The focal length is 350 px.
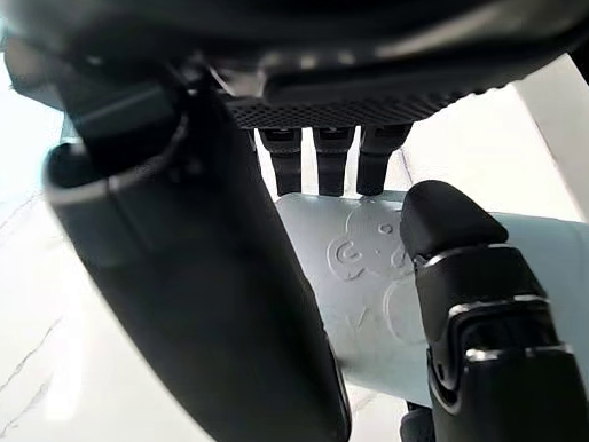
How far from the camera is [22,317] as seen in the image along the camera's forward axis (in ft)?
2.009

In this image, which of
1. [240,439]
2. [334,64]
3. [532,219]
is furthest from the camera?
[532,219]

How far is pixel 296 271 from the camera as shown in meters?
0.071

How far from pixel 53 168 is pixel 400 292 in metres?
0.097

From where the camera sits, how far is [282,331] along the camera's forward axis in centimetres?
6.6

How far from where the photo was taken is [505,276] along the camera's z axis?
2.58 inches

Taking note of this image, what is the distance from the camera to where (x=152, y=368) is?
0.207 feet

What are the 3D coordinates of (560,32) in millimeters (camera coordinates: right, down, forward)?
(38, -27, 49)

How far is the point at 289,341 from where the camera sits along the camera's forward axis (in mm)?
68

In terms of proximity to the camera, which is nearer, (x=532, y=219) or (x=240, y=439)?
(x=240, y=439)

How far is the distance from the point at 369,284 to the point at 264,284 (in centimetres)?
6.5

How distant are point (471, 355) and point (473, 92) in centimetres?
4.6

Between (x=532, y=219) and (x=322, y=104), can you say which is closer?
(x=322, y=104)

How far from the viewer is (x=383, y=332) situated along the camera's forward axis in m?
0.111

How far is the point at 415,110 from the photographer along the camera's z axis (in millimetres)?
71

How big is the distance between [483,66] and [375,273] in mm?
77

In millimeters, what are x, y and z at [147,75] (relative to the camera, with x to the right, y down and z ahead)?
(-21, -21, 50)

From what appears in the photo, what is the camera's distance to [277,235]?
0.064m

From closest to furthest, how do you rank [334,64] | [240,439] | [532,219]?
[334,64] < [240,439] < [532,219]

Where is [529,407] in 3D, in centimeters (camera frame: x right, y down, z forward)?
(3.6, 2.9, 5.2)

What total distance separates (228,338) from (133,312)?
0.016m

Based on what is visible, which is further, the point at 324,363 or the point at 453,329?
the point at 324,363

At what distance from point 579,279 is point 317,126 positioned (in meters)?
0.088
